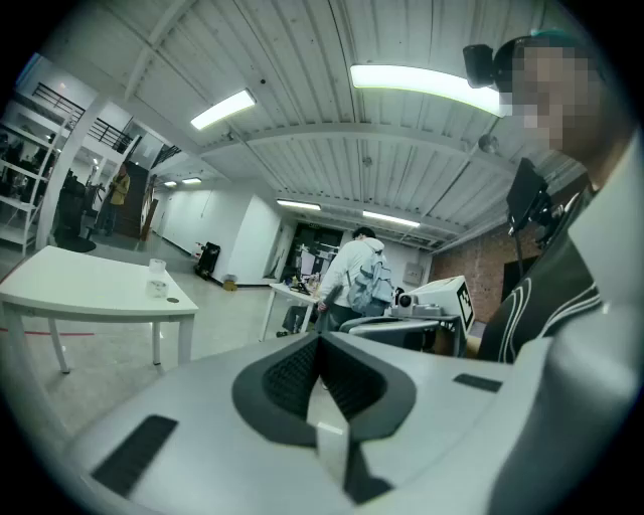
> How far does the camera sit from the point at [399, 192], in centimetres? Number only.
239.4
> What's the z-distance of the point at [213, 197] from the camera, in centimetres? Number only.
348.3
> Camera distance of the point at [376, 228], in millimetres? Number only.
4072
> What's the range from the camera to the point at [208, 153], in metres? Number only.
2.206
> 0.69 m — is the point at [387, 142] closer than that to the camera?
No
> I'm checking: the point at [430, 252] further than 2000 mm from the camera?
Yes
